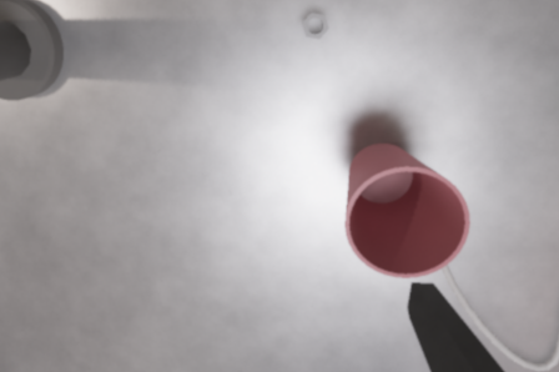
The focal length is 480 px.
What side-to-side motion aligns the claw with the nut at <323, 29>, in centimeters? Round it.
8cm right
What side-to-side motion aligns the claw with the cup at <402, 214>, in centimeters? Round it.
15cm right
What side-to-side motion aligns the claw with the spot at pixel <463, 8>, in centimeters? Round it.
19cm right
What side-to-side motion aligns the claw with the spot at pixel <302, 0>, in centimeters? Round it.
7cm right
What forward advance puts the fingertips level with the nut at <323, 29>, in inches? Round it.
roughly 12in
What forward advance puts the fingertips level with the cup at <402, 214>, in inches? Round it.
roughly 10in
